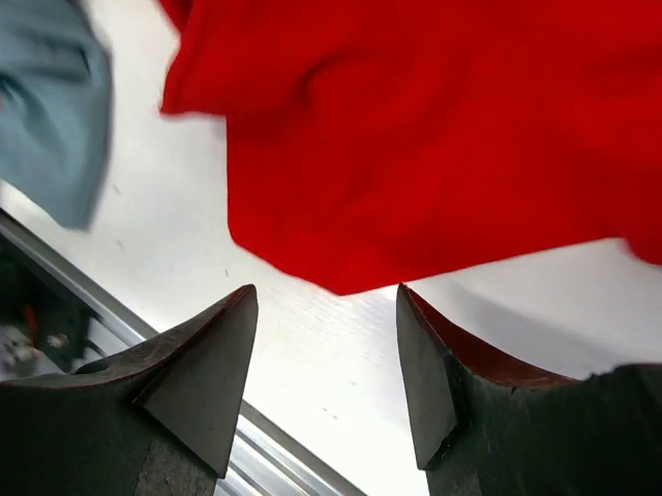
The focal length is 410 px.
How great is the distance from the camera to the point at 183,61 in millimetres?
186

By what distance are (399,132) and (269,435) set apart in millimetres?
208

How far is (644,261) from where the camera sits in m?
0.159

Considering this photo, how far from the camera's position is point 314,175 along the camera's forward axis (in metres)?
0.218

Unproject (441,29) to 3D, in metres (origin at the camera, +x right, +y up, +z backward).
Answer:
(0.043, 0.092, -0.171)

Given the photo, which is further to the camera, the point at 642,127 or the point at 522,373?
the point at 642,127

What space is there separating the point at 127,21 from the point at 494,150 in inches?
9.80

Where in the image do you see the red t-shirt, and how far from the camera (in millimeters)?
(414, 135), 190 millimeters

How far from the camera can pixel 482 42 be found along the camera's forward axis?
0.543 ft

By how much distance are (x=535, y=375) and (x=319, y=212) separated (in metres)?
0.162

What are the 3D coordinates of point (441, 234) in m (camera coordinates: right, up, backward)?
(0.048, 0.006, -0.194)

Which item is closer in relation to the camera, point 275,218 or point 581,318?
point 581,318

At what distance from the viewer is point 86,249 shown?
1.069 ft

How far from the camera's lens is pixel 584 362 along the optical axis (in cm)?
17.5

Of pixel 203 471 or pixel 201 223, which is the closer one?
pixel 203 471

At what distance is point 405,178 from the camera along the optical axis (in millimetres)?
196

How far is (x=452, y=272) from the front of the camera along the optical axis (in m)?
0.195

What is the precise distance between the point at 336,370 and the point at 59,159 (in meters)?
0.255
